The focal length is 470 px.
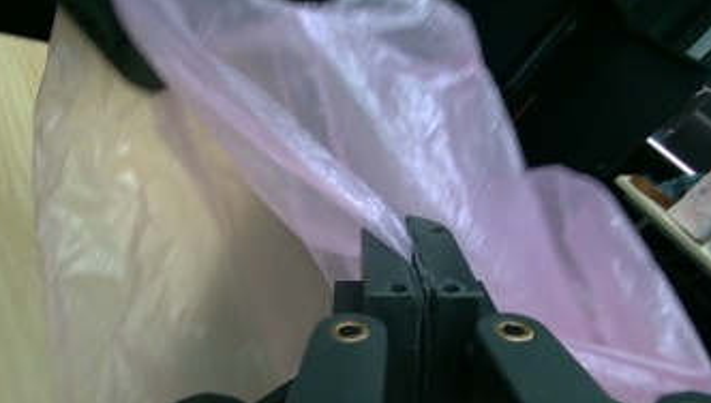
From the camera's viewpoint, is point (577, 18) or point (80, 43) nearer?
point (80, 43)

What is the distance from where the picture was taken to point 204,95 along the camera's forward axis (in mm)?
137

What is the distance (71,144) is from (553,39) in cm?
211.3

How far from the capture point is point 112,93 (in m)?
0.156

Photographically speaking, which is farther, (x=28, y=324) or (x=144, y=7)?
(x=28, y=324)

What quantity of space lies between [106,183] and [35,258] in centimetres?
18.9

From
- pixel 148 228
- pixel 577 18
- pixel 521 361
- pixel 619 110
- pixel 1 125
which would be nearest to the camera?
pixel 521 361

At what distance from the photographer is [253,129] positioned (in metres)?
0.132

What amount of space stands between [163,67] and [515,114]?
6.892ft

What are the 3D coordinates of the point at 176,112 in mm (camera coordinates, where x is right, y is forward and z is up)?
(-62, 163, 31)

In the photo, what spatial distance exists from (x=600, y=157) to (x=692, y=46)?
66.8cm

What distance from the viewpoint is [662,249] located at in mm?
1720

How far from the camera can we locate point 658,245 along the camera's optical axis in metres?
1.709

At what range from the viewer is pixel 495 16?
4.972 ft

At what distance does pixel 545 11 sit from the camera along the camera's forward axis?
4.740ft

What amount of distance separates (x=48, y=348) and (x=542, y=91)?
80.02 inches

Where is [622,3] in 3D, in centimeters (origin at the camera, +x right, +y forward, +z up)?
(96.0, 167.8, 71.2)

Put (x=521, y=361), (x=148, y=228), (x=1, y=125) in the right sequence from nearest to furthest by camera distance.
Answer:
1. (x=521, y=361)
2. (x=148, y=228)
3. (x=1, y=125)

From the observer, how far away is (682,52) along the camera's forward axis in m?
1.486

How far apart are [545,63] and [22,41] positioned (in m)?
1.952

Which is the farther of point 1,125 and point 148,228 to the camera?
point 1,125

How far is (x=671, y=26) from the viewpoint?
181.6 centimetres

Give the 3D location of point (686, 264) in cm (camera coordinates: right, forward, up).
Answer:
(125.1, 172.3, -23.9)
